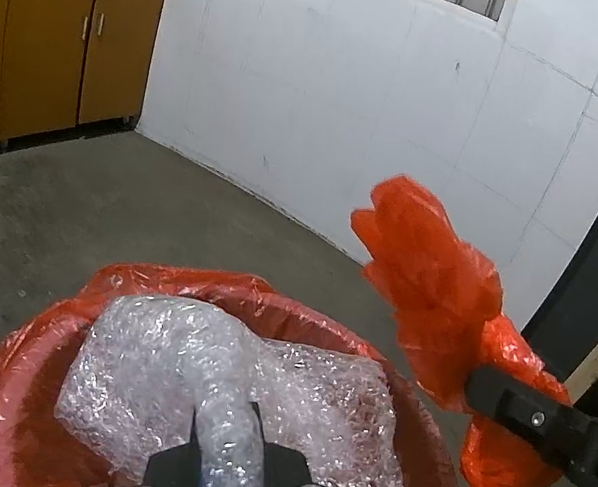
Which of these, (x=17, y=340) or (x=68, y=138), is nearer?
(x=17, y=340)

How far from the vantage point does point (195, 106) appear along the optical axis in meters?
1.73

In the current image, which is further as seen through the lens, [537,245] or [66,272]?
[537,245]

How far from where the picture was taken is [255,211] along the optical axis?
62.28 inches

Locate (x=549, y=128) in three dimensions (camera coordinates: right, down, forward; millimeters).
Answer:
(751, -366, 1042)

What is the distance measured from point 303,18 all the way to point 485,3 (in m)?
0.67

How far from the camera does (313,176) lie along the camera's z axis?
5.017 ft

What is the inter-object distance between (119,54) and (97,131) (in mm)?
416

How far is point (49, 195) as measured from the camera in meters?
1.24

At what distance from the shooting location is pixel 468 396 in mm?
149

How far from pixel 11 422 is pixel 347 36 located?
57.05 inches

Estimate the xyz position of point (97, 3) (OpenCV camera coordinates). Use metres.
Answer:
(-0.766, -1.055, 1.389)

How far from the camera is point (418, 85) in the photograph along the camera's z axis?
4.058 feet

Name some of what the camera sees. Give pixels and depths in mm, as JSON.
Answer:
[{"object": "orange bag liner", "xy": [432, 287], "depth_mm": 145}, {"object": "red bin", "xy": [425, 416], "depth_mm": 267}]

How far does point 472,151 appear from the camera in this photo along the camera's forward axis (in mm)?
1196

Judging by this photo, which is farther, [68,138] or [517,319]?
[68,138]

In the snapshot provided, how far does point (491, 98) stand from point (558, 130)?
0.22m

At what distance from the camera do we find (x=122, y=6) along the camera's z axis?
1.50 m
